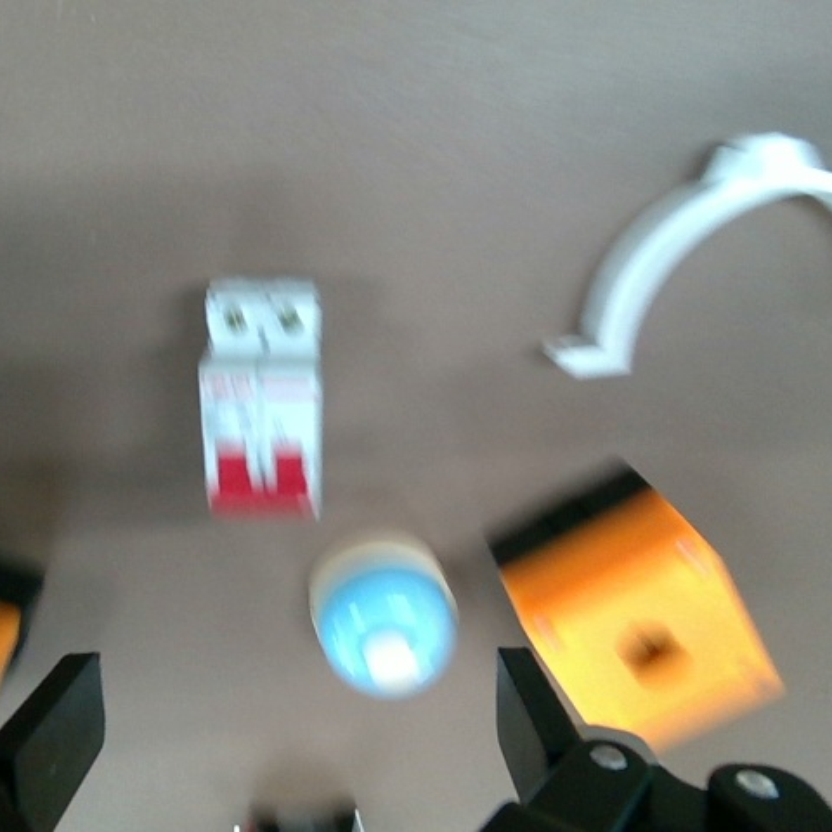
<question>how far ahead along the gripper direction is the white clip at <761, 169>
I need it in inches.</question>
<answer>3.3 in.</answer>
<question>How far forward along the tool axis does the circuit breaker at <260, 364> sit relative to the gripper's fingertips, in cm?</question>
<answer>5.3 cm.</answer>
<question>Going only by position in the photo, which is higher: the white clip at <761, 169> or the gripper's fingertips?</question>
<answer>The white clip at <761, 169>.</answer>
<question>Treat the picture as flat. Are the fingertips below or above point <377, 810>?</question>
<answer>Above.</answer>
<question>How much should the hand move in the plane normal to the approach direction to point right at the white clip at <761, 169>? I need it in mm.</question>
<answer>Right: 158 mm / up: 138 mm.</answer>
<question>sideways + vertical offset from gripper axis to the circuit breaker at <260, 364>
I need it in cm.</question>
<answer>Left: 1.4 cm / up: 7.1 cm.</answer>
